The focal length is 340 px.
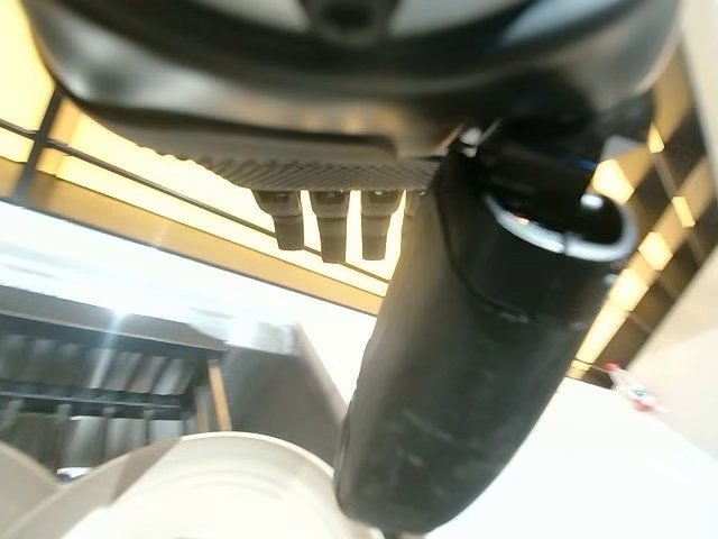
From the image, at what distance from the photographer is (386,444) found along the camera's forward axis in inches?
2.79

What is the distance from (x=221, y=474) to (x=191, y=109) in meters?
0.208

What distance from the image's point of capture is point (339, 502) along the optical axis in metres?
0.089

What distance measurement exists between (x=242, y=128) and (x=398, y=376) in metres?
0.050

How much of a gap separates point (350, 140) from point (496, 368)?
0.145 ft

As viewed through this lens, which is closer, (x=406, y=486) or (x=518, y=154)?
(x=518, y=154)

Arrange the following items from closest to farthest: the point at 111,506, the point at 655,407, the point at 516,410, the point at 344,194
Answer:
the point at 516,410
the point at 344,194
the point at 111,506
the point at 655,407

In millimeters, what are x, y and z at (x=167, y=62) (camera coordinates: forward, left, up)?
(43, 26, 28)

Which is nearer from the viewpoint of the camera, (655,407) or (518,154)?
(518,154)

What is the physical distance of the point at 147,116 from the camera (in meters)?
0.050

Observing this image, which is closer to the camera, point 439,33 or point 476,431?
point 439,33

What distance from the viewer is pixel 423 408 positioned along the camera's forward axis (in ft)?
0.208

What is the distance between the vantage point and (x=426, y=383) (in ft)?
0.201

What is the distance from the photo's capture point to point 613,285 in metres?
0.051

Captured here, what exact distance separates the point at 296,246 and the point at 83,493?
0.150m

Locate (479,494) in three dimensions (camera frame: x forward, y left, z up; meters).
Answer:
(0.074, -0.023, -0.046)

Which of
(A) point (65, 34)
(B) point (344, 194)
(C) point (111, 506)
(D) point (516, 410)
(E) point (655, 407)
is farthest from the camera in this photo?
(E) point (655, 407)

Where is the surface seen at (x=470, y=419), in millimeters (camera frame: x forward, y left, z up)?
(62, -17, -25)

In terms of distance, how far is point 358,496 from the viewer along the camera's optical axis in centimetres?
8.2

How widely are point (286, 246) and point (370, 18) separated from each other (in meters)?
0.107

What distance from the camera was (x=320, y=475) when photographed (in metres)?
0.208

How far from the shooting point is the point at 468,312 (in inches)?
2.08

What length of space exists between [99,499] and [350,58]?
8.50 inches
